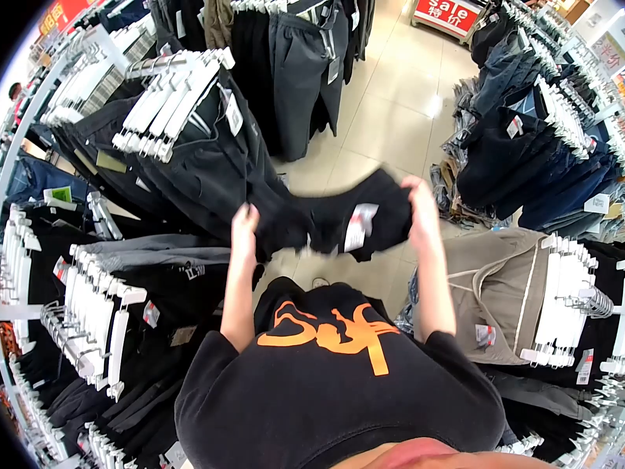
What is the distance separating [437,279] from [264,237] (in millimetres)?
298

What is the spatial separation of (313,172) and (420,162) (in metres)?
0.755

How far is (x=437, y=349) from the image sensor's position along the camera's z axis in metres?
0.296

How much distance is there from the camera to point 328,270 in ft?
4.785

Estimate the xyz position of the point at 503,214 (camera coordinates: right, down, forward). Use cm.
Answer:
(93.5, -10.9, 90.9)

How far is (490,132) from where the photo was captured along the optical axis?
2.283 feet

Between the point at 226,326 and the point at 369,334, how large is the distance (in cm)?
23.1

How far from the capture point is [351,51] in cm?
124.7

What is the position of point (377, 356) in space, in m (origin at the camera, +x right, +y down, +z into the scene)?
(0.075, 0.144, 0.250)

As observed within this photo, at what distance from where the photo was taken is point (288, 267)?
4.759ft

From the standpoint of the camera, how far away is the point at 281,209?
0.358 meters

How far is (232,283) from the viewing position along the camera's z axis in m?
0.365

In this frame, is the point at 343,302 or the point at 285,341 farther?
the point at 343,302

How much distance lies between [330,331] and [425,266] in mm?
192

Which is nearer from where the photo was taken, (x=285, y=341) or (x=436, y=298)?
(x=285, y=341)

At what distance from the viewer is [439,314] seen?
36.4 cm

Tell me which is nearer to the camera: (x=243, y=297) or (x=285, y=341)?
(x=285, y=341)

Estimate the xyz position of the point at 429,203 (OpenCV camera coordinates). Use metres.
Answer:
(0.192, -0.053, 0.362)

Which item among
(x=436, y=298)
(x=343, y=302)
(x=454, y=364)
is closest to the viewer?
(x=454, y=364)

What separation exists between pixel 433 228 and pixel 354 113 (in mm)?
1532

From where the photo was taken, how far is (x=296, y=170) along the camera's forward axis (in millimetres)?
1596

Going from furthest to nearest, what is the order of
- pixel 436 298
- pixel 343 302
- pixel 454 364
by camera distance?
pixel 343 302 > pixel 436 298 > pixel 454 364

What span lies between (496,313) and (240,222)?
591mm
